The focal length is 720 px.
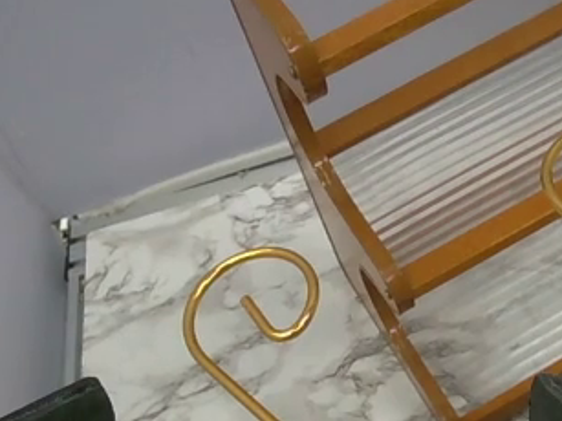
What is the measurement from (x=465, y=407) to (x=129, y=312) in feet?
1.021

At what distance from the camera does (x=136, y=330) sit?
634mm

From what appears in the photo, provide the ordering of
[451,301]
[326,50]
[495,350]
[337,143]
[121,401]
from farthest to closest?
[121,401]
[451,301]
[495,350]
[337,143]
[326,50]

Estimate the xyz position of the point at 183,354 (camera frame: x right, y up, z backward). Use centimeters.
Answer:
(-8.1, -12.1, -60.4)

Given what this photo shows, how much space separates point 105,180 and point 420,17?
480 mm

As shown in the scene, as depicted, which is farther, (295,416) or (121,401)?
(121,401)

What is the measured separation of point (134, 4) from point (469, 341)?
371mm

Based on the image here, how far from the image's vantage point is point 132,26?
0.616m

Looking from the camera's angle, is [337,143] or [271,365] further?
[271,365]

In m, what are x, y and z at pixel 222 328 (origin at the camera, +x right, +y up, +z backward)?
(-0.049, -0.100, -0.607)

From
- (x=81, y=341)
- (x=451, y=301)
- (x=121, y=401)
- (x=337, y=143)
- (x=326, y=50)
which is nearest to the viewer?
(x=326, y=50)

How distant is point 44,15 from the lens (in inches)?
23.56

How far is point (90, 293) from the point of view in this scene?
2.219 feet

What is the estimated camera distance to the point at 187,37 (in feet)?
2.063

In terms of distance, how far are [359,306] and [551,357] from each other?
0.518 ft

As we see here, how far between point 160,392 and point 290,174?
237 mm

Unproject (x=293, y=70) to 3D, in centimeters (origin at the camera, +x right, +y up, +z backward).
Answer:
(0.6, 6.0, -32.5)

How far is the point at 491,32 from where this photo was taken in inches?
20.08

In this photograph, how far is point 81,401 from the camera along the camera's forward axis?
0.132 meters

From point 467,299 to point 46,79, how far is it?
0.397 metres

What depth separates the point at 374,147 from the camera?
19.27 inches

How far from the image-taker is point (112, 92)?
0.663m
